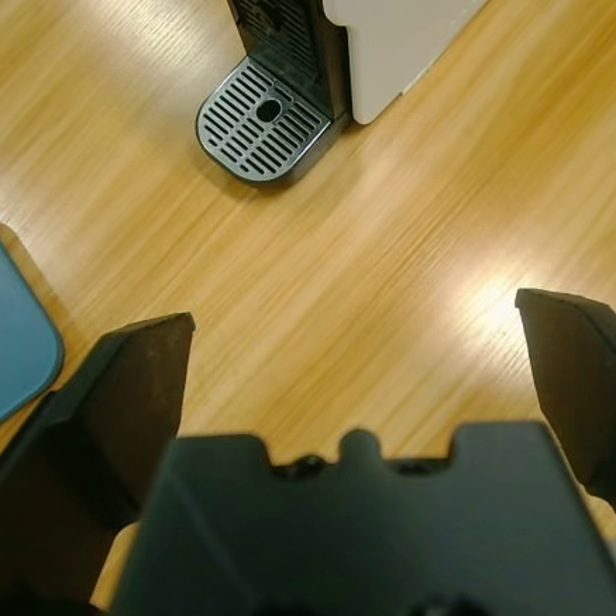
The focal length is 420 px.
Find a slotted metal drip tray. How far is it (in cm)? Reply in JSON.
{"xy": [258, 126], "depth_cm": 30.0}
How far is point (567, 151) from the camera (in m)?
0.318
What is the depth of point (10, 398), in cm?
30.8
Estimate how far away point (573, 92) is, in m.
0.323
